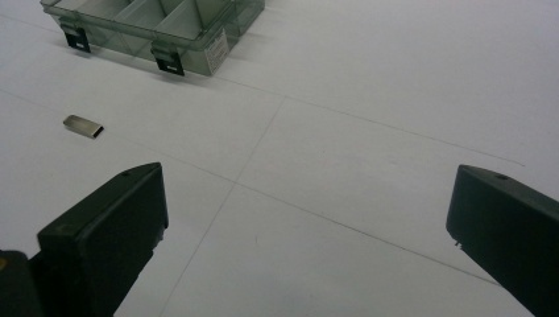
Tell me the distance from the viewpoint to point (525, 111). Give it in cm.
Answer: Around 23.5 cm.
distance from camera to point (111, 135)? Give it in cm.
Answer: Around 24.6 cm.
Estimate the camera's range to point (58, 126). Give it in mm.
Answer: Around 256 mm.
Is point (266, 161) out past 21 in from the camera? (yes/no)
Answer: No.
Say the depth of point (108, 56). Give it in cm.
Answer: Around 30.3 cm.
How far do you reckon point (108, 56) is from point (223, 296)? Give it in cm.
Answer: Around 27.5 cm.
